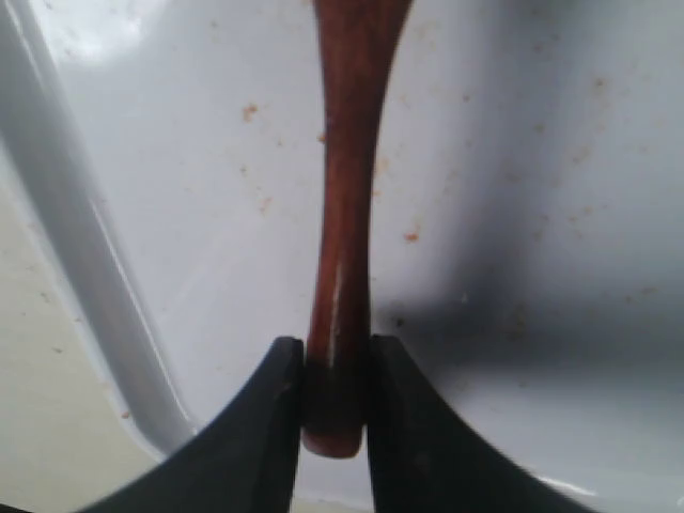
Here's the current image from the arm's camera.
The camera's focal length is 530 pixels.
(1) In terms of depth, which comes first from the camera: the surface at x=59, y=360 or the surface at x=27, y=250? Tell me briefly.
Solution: The surface at x=27, y=250, it seems.
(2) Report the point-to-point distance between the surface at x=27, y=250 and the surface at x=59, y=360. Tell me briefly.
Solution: They're about 4.6 cm apart.
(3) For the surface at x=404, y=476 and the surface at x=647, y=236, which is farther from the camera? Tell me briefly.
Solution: I'd go with the surface at x=647, y=236.
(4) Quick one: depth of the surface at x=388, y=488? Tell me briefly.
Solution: The surface at x=388, y=488 sits about 8.6 cm away.
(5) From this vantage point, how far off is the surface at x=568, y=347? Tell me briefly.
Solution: Estimated at 12.5 cm.
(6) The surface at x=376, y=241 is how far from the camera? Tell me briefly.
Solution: Depth: 12.1 cm.
